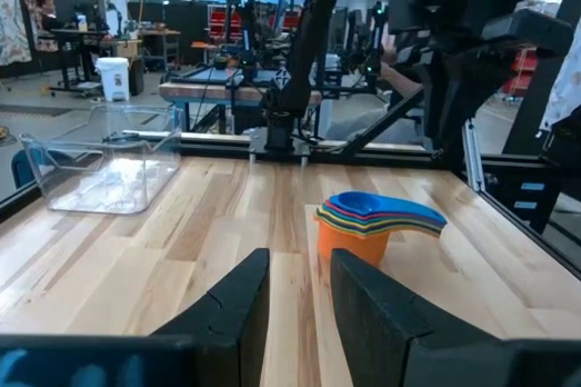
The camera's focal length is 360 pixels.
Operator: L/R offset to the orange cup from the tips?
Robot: Relative to the jaws, the side-to-side position of the orange cup is 3.4 inches right.
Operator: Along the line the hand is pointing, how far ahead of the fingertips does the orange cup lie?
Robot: In the pointing direction, the distance still to close between the jaws and the orange cup is 9.7 inches.
